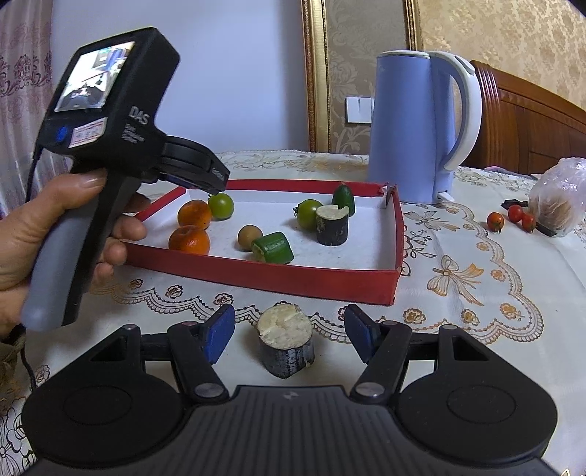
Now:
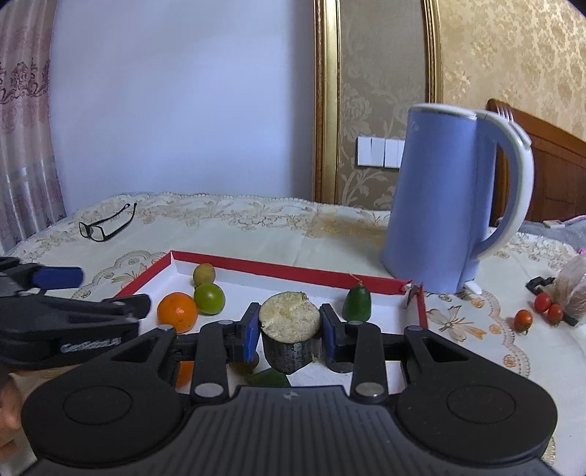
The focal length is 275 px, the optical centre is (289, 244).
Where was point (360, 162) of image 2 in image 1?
[349, 120]
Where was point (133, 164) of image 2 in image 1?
hidden
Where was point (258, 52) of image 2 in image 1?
[250, 28]
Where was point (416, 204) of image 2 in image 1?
[387, 128]
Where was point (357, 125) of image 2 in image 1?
[345, 88]
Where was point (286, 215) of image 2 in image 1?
[283, 160]
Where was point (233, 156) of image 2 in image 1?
[233, 123]
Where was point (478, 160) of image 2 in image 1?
[434, 88]
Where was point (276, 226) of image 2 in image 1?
[275, 167]
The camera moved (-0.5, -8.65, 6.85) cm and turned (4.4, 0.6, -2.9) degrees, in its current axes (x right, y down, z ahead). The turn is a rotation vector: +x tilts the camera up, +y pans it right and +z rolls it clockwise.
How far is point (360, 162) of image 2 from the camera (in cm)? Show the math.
Match in image 1: (349, 120)
Lens distortion: too large to triangulate
Depth by eye ≈ 79.8 cm
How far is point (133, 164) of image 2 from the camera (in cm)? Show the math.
Match in image 1: hidden, so can't triangulate
Depth by eye ≈ 93.9 cm
